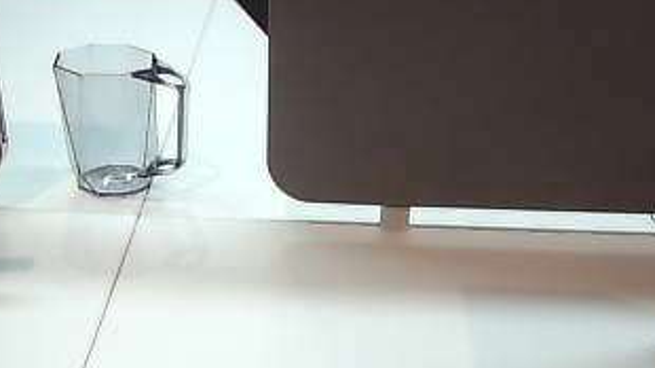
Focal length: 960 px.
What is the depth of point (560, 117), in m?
0.69
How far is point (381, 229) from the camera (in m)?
0.75
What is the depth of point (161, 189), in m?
0.81
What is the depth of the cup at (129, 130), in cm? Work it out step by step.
Physical size ≈ 11.8 cm
Edges: (113, 44), (141, 190)
Size in the image = √((141 - 113)² + (190 - 44)²) = 149 px
Depth = focal length · physical size / size in the image = 960 · 11.8 / 149 = 76.0 cm
